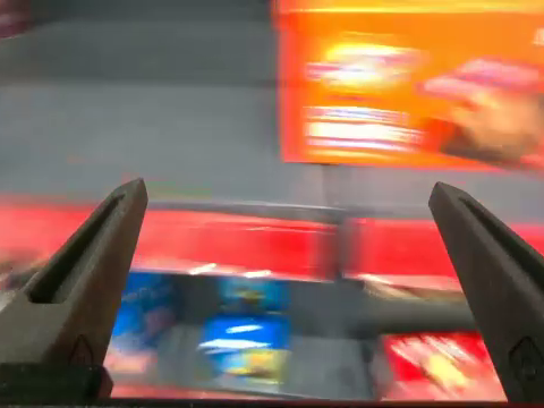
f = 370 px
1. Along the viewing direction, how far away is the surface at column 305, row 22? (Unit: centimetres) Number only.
19.1
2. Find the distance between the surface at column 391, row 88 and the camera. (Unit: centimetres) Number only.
21.1
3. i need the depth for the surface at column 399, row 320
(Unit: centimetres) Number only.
56.4
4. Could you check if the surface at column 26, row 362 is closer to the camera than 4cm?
No.
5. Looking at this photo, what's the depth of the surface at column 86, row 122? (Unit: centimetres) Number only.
30.1
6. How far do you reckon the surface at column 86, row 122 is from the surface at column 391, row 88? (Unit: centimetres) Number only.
23.8
